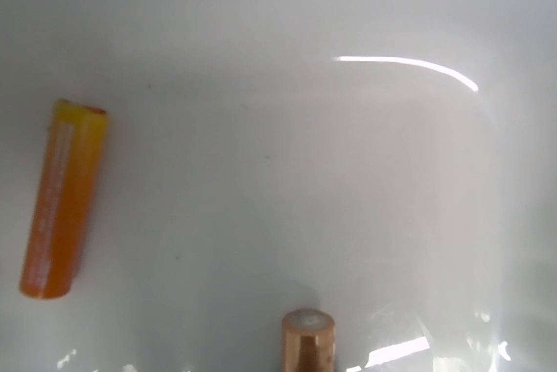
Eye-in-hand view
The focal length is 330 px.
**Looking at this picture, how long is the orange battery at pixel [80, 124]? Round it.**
0.04 meters

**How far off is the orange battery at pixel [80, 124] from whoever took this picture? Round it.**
0.07 meters

